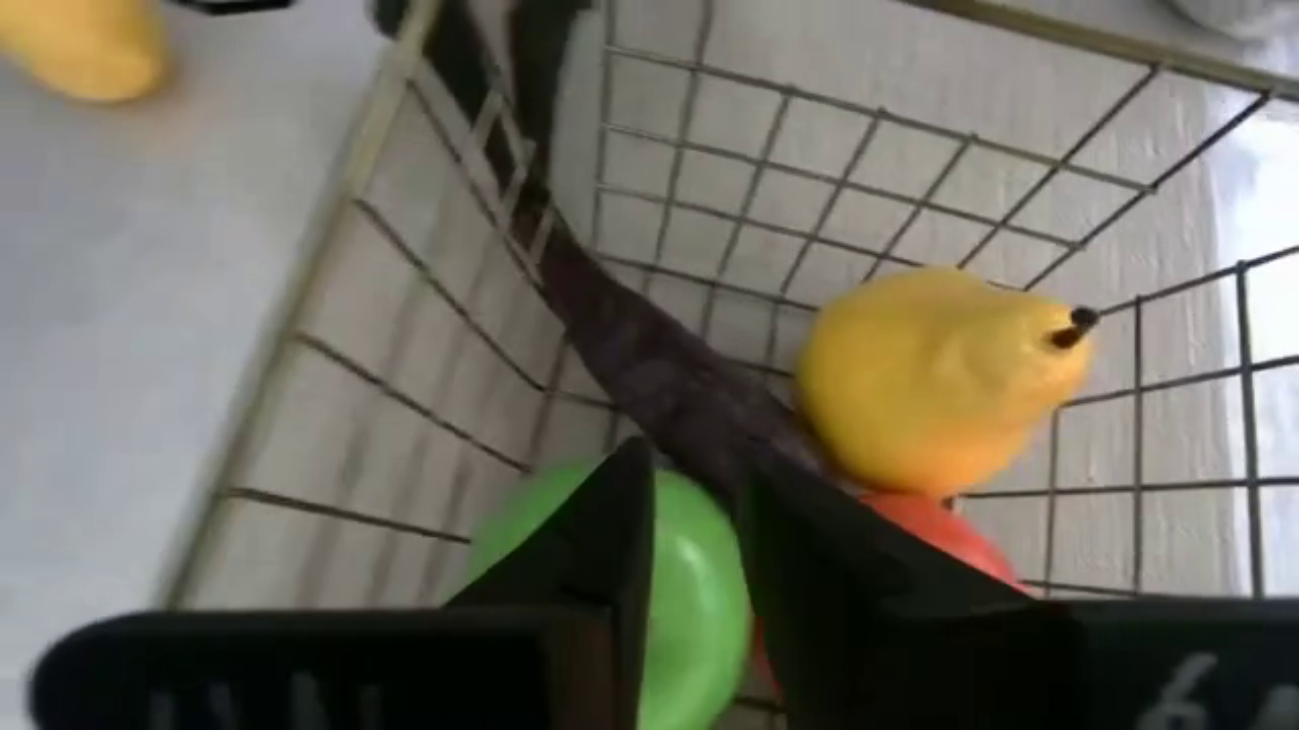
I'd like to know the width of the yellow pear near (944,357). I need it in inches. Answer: Around 2.5 inches
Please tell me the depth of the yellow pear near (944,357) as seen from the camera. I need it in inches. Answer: Around 6.4 inches
